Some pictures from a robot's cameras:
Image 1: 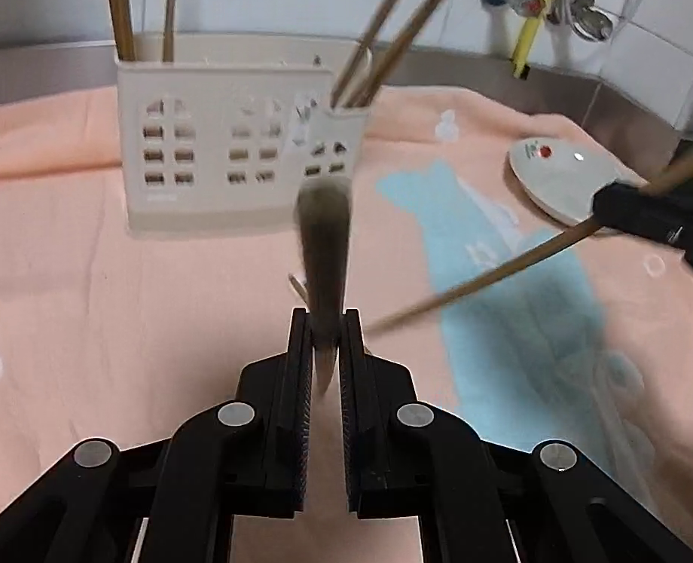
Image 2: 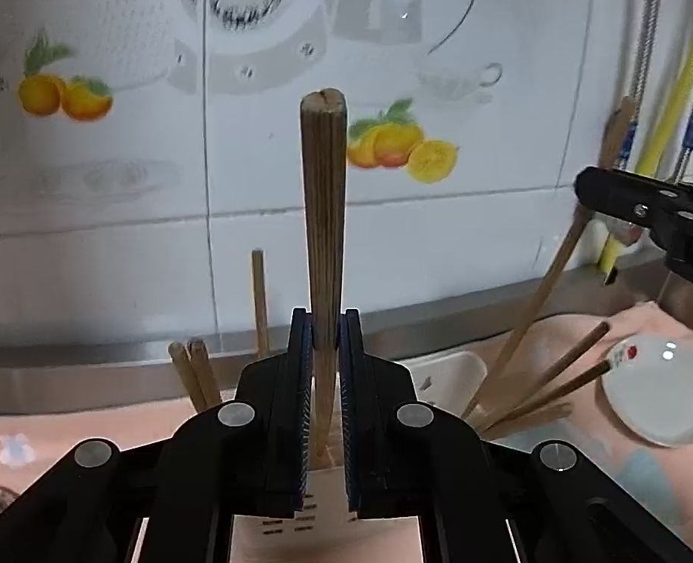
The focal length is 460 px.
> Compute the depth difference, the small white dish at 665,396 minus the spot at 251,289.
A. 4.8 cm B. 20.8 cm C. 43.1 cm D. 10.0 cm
D
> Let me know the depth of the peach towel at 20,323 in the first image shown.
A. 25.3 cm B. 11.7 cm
A
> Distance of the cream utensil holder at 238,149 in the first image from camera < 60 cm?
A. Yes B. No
A
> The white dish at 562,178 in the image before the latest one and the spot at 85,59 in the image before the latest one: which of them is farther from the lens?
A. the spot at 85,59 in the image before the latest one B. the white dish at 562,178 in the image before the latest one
B
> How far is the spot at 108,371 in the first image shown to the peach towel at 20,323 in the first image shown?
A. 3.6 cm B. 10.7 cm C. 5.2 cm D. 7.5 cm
D
